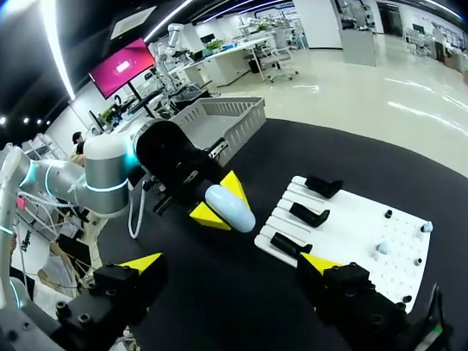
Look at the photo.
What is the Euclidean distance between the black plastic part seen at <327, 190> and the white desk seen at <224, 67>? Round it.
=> Approximately 388cm
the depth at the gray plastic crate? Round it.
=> Approximately 65cm
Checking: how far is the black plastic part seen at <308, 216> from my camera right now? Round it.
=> Approximately 27cm
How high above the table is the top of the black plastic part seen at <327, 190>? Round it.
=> Approximately 4cm
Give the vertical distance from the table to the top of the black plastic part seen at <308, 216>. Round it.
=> Approximately 4cm
